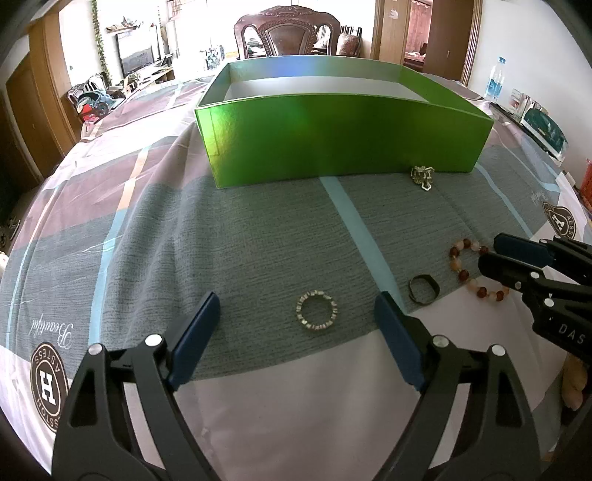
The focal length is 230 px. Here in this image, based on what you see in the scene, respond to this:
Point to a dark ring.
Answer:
(424, 289)

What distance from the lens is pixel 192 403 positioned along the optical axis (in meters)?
0.083

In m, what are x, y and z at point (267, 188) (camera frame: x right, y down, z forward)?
(-0.023, -0.037, 0.176)

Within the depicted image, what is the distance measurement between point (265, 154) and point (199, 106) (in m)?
0.061

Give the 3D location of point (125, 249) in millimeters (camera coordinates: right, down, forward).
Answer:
(-119, 10, 127)

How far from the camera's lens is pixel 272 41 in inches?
27.05

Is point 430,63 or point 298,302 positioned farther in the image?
point 430,63

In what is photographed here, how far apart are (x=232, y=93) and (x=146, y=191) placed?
198 mm

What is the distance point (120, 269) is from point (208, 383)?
95 mm

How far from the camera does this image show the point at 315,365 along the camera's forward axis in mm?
99

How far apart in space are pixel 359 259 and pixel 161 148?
0.827 ft

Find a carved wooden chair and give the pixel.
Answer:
[286,35]

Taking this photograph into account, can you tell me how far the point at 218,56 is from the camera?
3431 millimetres

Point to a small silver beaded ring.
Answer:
[316,315]

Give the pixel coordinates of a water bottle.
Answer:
[496, 79]

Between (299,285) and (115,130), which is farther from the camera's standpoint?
(115,130)

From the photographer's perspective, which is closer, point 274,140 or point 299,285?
point 299,285

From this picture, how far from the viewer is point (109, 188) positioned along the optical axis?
18.9cm

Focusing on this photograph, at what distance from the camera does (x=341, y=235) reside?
14.8 cm

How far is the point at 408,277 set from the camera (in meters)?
0.128

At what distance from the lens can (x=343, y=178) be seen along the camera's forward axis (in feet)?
0.602
